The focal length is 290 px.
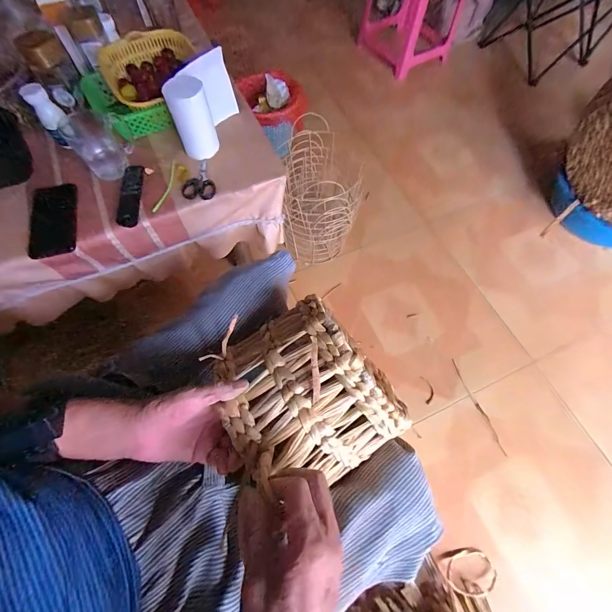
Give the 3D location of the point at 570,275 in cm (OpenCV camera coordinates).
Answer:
(95.0, -10.9, 105.3)

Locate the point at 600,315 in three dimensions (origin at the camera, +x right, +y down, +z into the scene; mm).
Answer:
(978, 33, 976)

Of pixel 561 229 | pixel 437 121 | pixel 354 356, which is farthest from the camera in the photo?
pixel 437 121

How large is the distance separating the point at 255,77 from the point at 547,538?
1.67 meters

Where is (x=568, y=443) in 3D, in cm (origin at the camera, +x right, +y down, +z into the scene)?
(72.2, 37.9, 80.8)

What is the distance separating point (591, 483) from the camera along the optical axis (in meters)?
0.76

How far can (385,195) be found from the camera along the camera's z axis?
1.21m

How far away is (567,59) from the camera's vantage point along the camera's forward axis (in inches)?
58.35

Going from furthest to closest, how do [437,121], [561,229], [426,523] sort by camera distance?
[437,121]
[561,229]
[426,523]

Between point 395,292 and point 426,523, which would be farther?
point 395,292

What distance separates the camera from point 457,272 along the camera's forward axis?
1097 mm

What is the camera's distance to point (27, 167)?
625mm

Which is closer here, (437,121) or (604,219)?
(604,219)

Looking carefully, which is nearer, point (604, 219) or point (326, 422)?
point (326, 422)

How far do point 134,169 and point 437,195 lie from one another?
43.35 inches

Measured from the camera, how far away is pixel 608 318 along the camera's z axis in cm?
96.7

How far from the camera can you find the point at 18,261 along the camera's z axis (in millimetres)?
519

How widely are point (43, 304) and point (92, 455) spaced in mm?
468

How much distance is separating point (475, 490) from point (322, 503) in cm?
76.5

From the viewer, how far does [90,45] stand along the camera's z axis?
0.62 m

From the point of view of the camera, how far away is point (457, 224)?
1.18 m

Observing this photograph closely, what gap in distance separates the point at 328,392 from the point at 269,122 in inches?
41.50

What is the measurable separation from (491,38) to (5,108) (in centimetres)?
208.4
